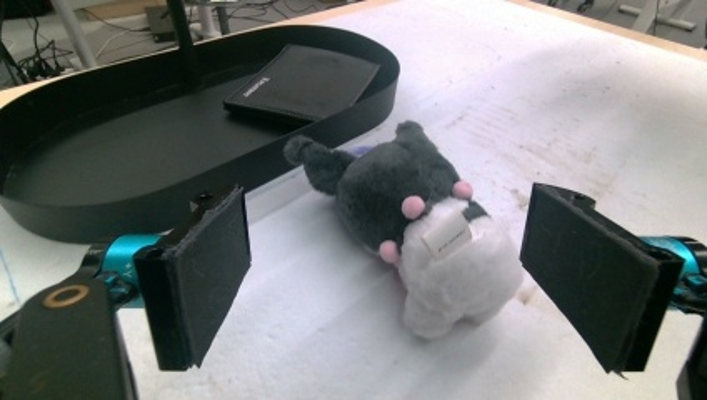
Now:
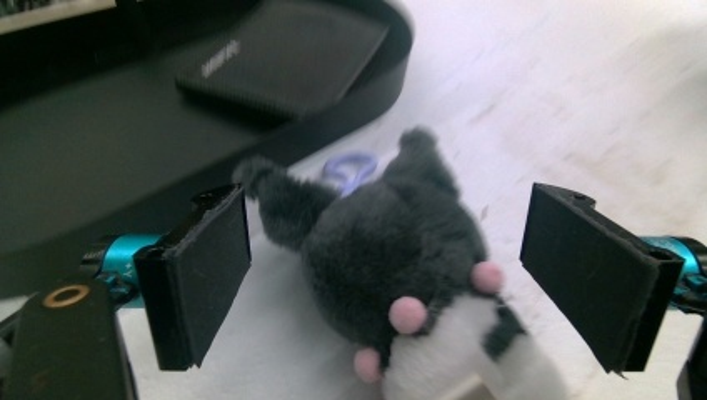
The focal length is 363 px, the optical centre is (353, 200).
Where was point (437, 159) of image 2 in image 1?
[425, 136]
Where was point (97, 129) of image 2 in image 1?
[165, 134]
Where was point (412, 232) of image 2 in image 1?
[413, 163]
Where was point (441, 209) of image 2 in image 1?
[429, 153]
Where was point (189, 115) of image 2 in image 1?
[234, 125]
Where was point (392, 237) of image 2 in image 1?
[400, 165]
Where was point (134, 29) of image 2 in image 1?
[188, 66]
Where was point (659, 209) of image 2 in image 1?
[589, 178]
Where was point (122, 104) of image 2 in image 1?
[181, 118]
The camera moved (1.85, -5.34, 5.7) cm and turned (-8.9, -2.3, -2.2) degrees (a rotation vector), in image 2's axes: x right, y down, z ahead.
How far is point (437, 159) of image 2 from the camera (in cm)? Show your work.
Match in image 1: (425, 136)
Lens distortion: small
Without the rotation = (425, 136) rotated by (8.9, 2.3, 2.2) degrees = (447, 78)
Shift in y = 78 - 159 = -81 px
Pixels from centre = 78 - 200 = -122 px
Depth = (focal length × move down - pixels from centre × move ahead) / shift = (363 × (-5.34) - (-122) × 5.7) / (-81) = (-1938.42 - (-695.4)) / (-81) = -1243.02 / (-81) = 15.3 cm
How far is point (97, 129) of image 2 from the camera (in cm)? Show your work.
Match in image 1: (165, 134)
Lens distortion: small
Without the rotation = (165, 134) rotated by (8.9, 2.3, 2.2) degrees = (179, 68)
Shift in x = 179 - 97 = 82 px
Pixels from centre = 179 - 353 = -174 px
Depth = (focal length × move right - pixels from centre × move ahead) / shift = (363 × 1.85 - (-174) × 5.7) / 82 = (671.55 - (-991.8)) / 82 = 1663.35 / 82 = 20.3 cm
